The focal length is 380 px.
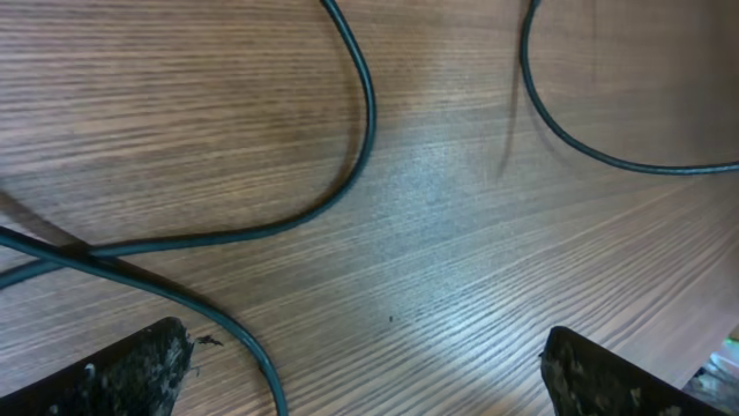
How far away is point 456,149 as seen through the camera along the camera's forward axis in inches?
9.63

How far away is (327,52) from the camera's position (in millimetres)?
191

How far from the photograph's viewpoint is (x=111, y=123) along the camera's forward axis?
0.146m

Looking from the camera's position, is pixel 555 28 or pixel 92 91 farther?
pixel 555 28

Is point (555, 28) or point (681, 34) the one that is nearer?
point (555, 28)

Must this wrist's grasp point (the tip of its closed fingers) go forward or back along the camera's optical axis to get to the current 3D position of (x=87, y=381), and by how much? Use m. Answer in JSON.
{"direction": "back", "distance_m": 0.033}

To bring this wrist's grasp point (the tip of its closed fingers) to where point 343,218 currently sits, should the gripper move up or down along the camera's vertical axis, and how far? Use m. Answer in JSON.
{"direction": "up", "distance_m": 0.028}

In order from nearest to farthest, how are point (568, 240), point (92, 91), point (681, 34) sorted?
1. point (92, 91)
2. point (568, 240)
3. point (681, 34)

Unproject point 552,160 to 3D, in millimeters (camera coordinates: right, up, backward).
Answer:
(148, 40, -302)

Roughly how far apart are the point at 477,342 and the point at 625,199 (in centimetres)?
23.2

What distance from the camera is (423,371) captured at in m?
0.245

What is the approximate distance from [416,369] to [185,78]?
210 millimetres

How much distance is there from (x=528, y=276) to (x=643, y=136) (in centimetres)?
22.3

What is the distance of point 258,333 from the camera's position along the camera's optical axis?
18.4 cm

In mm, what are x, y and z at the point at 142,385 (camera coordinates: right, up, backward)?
(-47, -37, -77)

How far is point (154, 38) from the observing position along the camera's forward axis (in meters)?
0.151

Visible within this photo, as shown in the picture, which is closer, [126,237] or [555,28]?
[126,237]

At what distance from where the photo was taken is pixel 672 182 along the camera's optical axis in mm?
432

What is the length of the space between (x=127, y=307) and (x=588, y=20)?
0.385m

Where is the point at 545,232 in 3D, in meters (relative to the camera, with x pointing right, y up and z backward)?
(0.143, -0.019, -0.304)

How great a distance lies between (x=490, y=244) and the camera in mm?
269

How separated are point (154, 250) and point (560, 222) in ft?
0.977

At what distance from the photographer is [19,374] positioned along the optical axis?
137 mm

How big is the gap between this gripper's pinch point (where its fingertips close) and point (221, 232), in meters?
0.103

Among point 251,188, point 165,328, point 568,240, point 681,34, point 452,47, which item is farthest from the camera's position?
point 681,34

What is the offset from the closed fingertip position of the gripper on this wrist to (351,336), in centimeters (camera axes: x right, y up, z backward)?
(-1.0, -3.9, -11.8)

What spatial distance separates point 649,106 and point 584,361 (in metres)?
0.417
